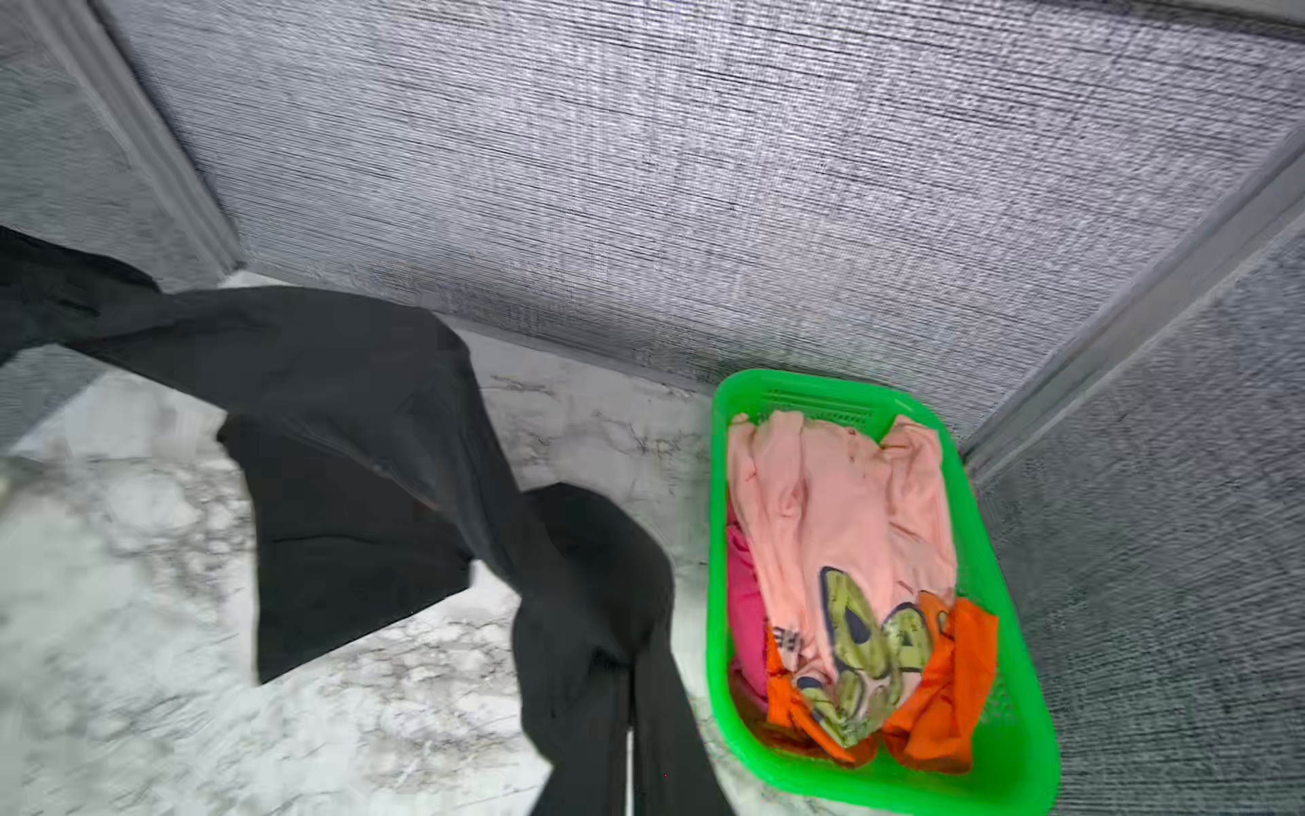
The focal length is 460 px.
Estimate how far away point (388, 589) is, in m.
0.463
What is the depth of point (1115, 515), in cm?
42.1
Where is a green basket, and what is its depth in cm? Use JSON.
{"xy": [1013, 783], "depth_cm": 33.5}
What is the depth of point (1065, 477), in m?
0.477
